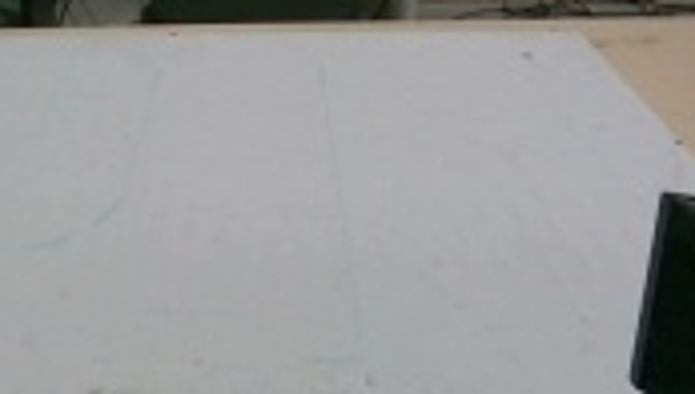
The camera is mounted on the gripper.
**I need the actual distance from pixel (315,18) to pixel (536,118), not the on-screen one.
(A) 0.890 meters
(B) 1.437 meters**
A

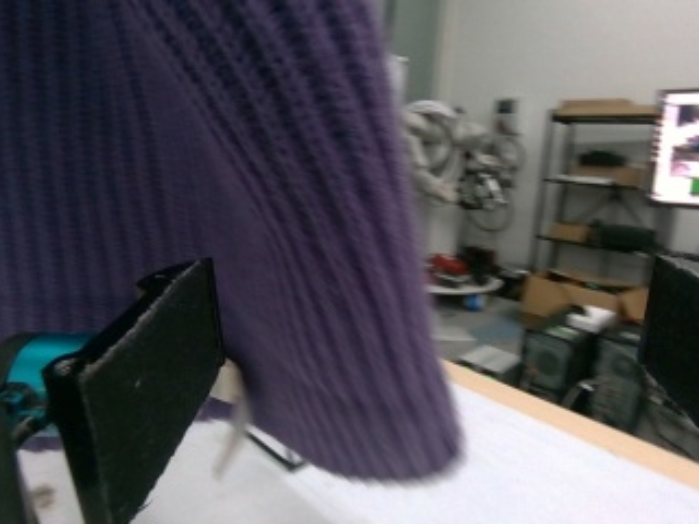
**I need the actual distance from pixel (551,62) to pixel (411,33), not the on-screen one.
(A) 2.909 meters
(B) 0.990 meters
(C) 2.031 meters
(D) 1.418 meters**
B

